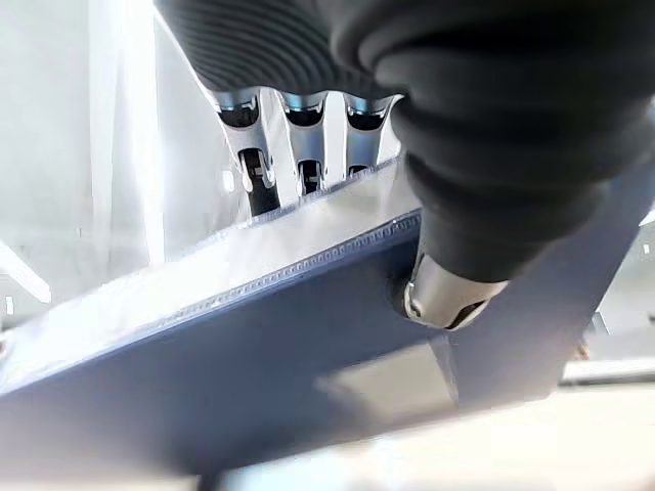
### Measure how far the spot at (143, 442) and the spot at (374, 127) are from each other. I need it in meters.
Roughly 0.207 m

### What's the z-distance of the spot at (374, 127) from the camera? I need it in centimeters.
Roughly 13.0 cm

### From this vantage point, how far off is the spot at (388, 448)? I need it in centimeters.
Roughly 22.9 cm

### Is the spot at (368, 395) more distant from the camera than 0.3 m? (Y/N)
N

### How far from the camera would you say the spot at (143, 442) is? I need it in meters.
Roughly 0.181 m

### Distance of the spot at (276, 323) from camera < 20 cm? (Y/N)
Y

